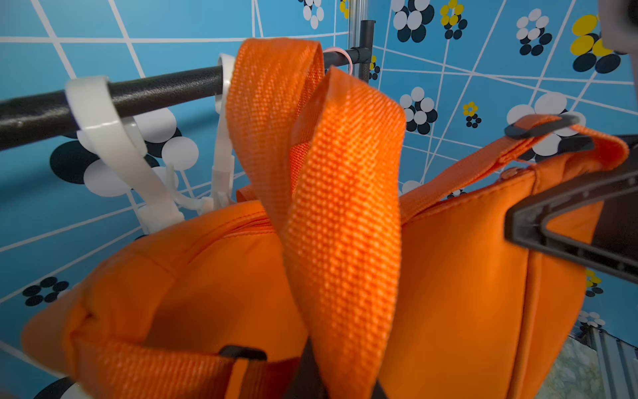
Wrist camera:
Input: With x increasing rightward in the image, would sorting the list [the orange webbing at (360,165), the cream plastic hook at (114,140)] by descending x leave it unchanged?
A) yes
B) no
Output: A
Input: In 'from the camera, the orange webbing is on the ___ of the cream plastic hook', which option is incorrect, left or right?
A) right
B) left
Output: B
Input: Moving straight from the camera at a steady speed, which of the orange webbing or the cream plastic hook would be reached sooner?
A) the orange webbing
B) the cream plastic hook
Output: A
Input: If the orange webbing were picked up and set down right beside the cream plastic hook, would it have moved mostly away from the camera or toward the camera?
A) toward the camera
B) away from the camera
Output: B
